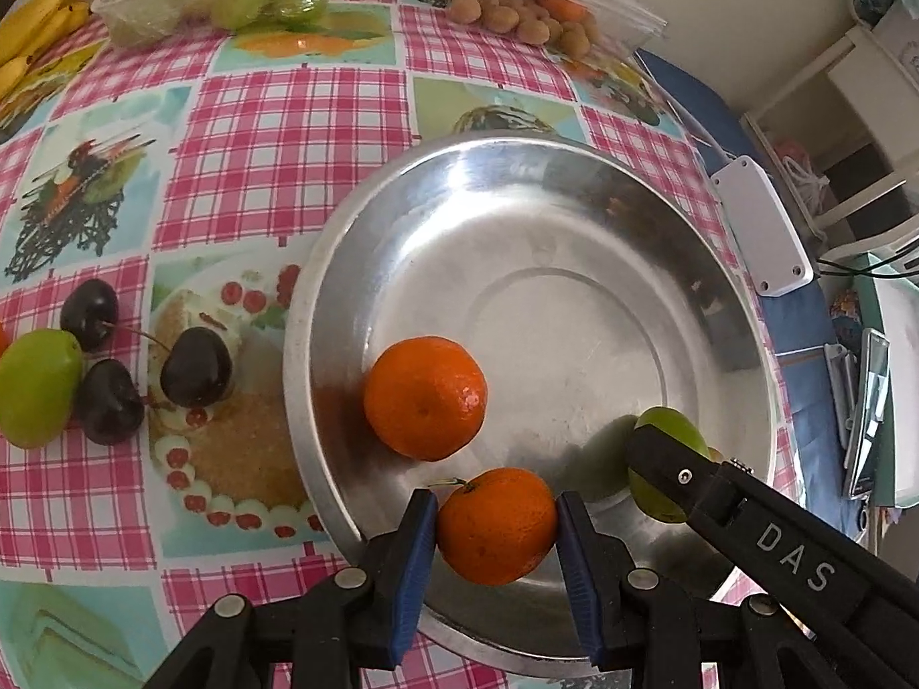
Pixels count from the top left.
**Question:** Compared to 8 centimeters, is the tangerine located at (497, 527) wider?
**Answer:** no

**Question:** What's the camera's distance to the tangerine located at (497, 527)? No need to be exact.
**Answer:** The camera is separated from the tangerine located at (497, 527) by 10 centimeters.

